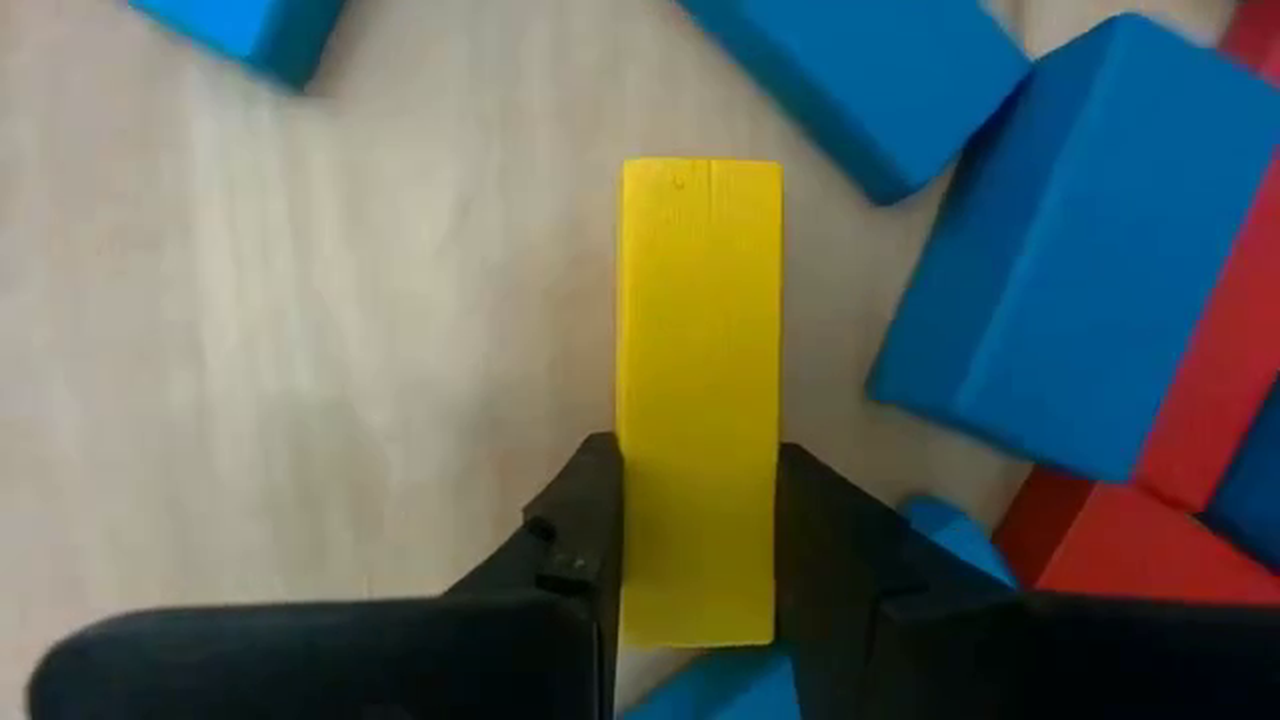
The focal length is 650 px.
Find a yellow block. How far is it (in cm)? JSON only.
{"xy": [701, 253], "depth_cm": 9.2}
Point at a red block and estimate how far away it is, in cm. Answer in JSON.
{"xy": [1091, 539], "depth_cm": 10.4}
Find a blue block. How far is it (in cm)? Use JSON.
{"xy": [1109, 179], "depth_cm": 8.7}
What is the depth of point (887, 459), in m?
0.116
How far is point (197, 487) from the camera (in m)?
0.105
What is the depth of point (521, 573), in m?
0.064
